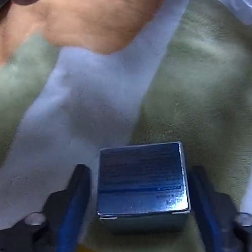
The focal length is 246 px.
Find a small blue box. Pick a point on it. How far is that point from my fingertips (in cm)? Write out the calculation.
Where the fingertips would meet: at (139, 177), depth ≈ 12.9 cm
Small blue box: at (142, 185), depth ≈ 9.8 cm
Ahead = object depth - fingertip depth = 9.8 - 12.9 = -3.1 cm
Right of the fingertips ≈ 0.1 cm
Down from the fingertips ≈ -0.5 cm
Total distance = √(ahead² + right² + down²) = √((-3.1)² + 0.1² + (-0.5)²) = 3.1 cm
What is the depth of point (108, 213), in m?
0.092
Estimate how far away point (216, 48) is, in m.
0.154
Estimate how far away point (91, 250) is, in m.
0.110
